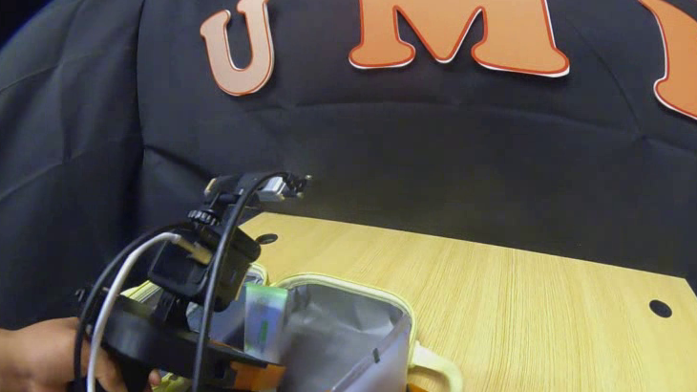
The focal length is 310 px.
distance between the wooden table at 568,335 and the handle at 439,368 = 21.4 cm
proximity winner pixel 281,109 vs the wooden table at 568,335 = The wooden table at 568,335
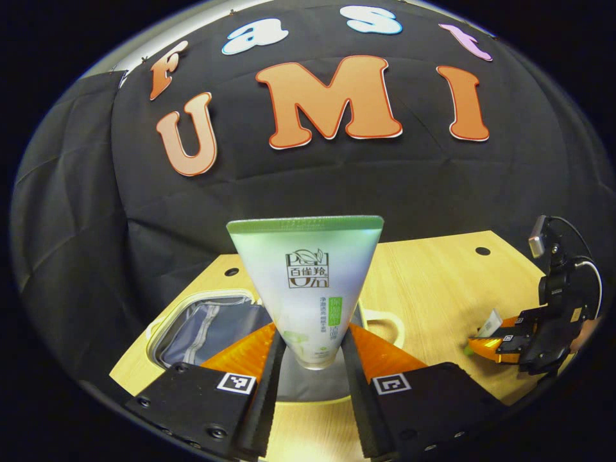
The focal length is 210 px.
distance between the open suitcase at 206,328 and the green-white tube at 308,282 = 45.1 cm
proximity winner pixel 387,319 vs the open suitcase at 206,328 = Pixel 387,319
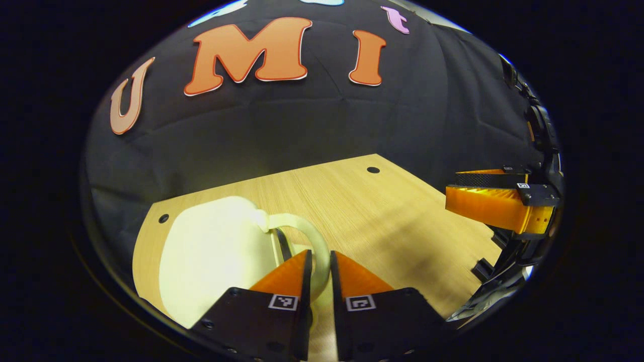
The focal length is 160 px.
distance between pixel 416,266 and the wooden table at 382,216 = 18.3 cm
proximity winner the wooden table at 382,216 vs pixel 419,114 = The wooden table at 382,216
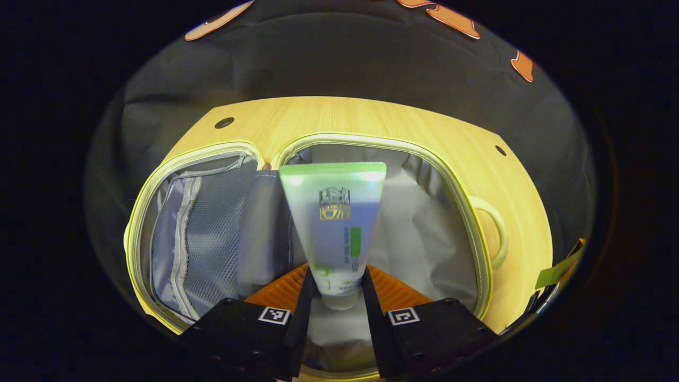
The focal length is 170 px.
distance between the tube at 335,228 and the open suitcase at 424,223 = 17.8 cm
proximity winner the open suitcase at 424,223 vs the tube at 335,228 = The tube
